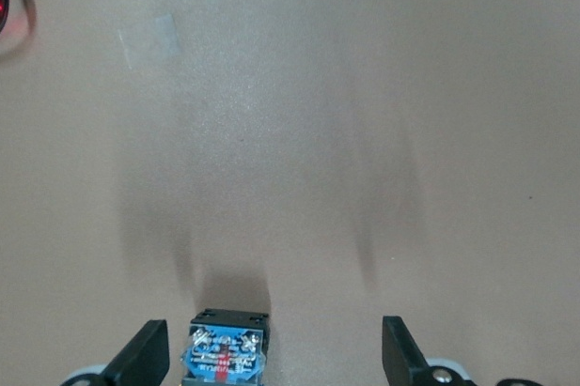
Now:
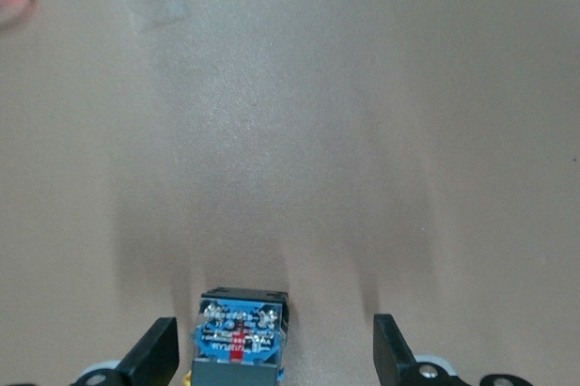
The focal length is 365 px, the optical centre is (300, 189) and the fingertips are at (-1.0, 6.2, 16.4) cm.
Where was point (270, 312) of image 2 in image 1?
[252, 336]
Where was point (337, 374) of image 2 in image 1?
out of view
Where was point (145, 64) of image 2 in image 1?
[139, 98]
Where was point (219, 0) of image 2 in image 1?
[210, 38]
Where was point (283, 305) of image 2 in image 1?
[264, 331]
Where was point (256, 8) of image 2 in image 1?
[245, 48]
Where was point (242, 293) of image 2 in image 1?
[227, 318]
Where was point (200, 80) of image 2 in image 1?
[191, 115]
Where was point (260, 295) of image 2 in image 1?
[244, 320]
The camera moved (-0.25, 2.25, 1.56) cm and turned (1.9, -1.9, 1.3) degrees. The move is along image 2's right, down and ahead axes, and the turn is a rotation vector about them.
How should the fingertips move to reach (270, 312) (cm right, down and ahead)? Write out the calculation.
Same point in image 1: (252, 336)
Lens distortion: small
Corrected for the turn = (252, 336) rotated by (-1.9, 1.9, -1.3) degrees = (267, 351)
Parallax in y = 351 − 312 = 39 px
Pixels from centre = 351 − 189 = 162 px
Depth = (focal length × move down − pixels from centre × move ahead) ÷ parallax = (365 × 2.25 − 162 × 1.56) ÷ 39 = (821.25 − 252.72) ÷ 39 = 568.53 ÷ 39 = 14.6 cm
Right of the camera = (x − centre x) × depth ÷ focal length = (270 − 300) × 14.6 ÷ 365 = -1.2 cm
Down from the camera = (y − centre y) × depth ÷ focal length = (312 − 189) × 14.6 ÷ 365 = 4.9 cm
Offset = (right, down, depth) − fingertips = (-1.2, 4.9, 14.6) − (-1.0, 6.2, 16.4) = (-0.2, -1.3, -1.8) cm
Between the fingers? maybe
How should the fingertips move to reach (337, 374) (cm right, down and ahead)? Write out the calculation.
Same point in image 1: out of view, so can't triangulate
Depth by eye ≈ 16.3 cm
Right of the camera = (x − centre x) × depth ÷ focal length = (337 − 300) × 16.3 ÷ 365 = 1.7 cm
Down from the camera = (y − centre y) × depth ÷ focal length = (374 − 189) × 16.3 ÷ 365 = 8.3 cm
Offset = (right, down, depth) − fingertips = (1.7, 8.3, 16.3) − (-1.0, 6.2, 16.4) = (2.7, 2.1, -0.1) cm
Between the fingers? no
